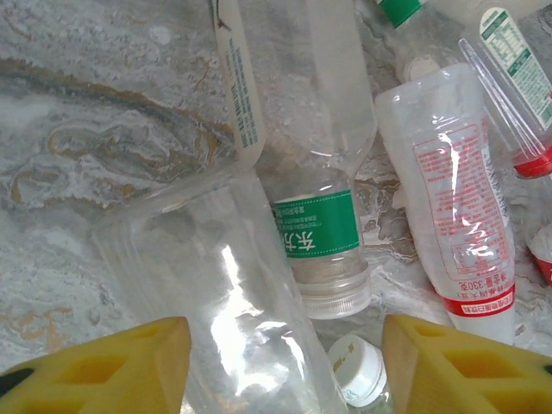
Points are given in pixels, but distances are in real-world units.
d(pixel (308,399), pixel (72,108)):
200 mm
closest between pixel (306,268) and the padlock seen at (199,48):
not found
pixel (97,133) observed depth:
164 mm
